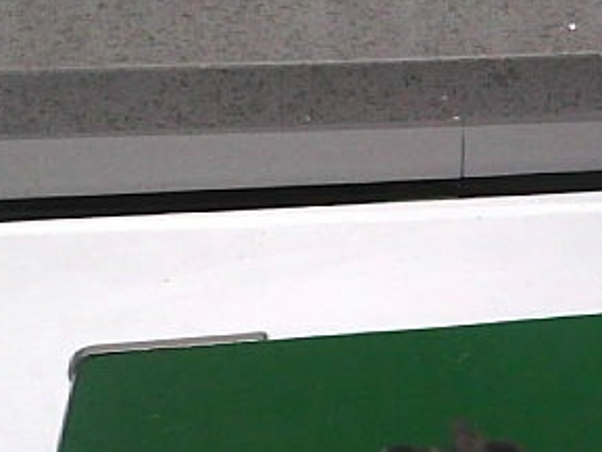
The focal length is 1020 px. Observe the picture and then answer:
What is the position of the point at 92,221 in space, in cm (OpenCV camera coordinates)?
(-12.0, -0.2, 62.0)

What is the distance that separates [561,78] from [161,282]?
24.7cm

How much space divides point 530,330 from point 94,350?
17.9cm

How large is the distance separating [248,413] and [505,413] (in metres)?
0.099

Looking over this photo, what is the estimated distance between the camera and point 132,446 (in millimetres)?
389

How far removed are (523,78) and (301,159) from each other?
0.138m

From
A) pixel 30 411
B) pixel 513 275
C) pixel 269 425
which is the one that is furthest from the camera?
pixel 513 275

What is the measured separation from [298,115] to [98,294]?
14.6cm

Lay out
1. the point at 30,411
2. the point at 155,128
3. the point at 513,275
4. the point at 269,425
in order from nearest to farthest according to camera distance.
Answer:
the point at 269,425
the point at 30,411
the point at 513,275
the point at 155,128

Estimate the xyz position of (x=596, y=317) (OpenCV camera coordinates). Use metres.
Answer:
(0.125, 0.039, 0.420)

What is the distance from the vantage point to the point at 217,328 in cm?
53.7

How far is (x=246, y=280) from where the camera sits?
1.855 ft

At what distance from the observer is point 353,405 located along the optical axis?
0.394m

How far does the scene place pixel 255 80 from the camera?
0.565m

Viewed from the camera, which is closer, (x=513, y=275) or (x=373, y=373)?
(x=373, y=373)

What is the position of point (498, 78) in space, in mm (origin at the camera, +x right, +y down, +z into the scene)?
(109, -82, 560)

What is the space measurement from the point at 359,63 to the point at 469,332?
0.638ft

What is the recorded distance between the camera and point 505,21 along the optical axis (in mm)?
583

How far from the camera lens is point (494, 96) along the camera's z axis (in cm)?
57.0

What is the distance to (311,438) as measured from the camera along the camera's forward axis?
383 mm

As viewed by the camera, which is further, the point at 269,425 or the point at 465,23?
the point at 465,23

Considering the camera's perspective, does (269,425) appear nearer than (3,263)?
Yes

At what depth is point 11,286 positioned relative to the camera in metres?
0.576
